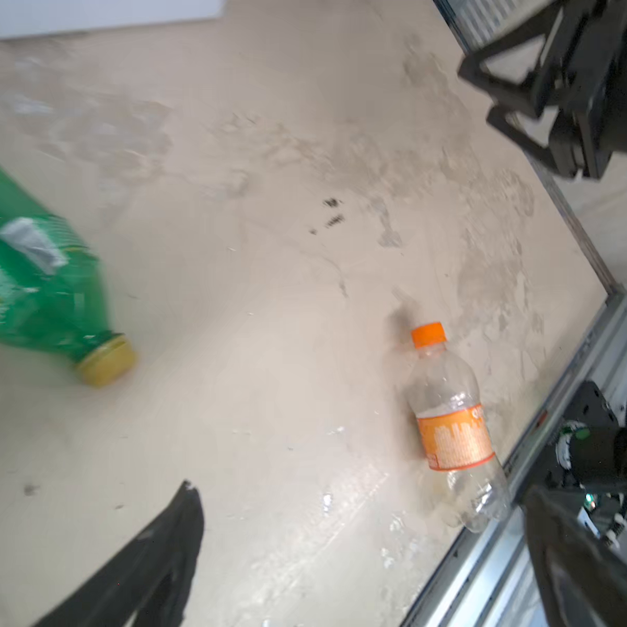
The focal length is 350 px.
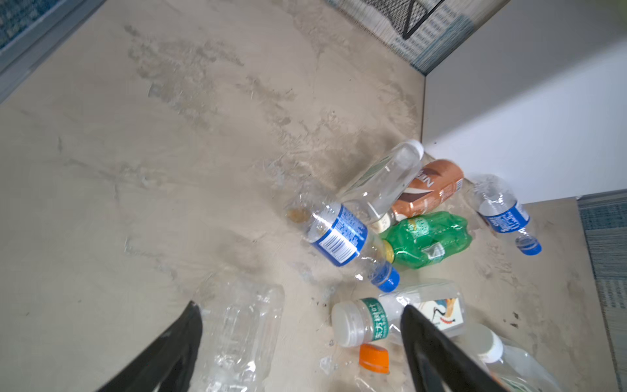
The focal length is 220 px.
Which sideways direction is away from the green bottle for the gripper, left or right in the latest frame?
left
